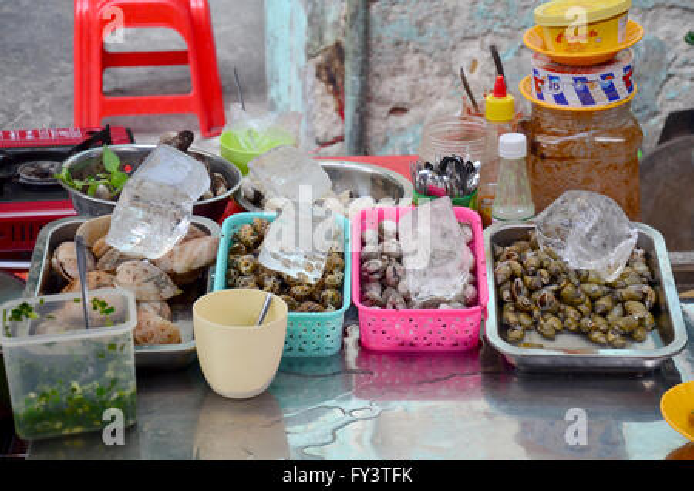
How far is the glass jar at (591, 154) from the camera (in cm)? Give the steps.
Opposite edges: (630, 103), (630, 218)
Physical span ≈ 24.5 cm
Span in pixels = 218 − 103 = 115 px
Focal length ≈ 790 px
Distance from the camera = focal length × physical span / span in pixels = 790 × 24.5 / 115 = 168.3 cm
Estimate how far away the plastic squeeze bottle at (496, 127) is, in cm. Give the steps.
Opposite edges: (501, 74), (490, 222)
Physical span ≈ 32.1 cm
Span in pixels = √((501 − 490)² + (222 − 74)²) = 148 px
Distance from the camera = focal length × physical span / span in pixels = 790 × 32.1 / 148 = 171.3 cm
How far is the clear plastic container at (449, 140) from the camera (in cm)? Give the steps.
Opposite edges: (420, 141), (488, 140)
Physical span ≈ 15.8 cm
Span in pixels = √((488 − 420)² + (141 − 140)²) = 68 px
Distance from the camera = focal length × physical span / span in pixels = 790 × 15.8 / 68 = 183.6 cm
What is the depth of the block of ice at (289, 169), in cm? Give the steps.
Opposite edges: (247, 176), (329, 176)
Physical span ≈ 17.8 cm
Span in pixels = 329 − 247 = 82 px
Distance from the camera = focal length × physical span / span in pixels = 790 × 17.8 / 82 = 171.5 cm
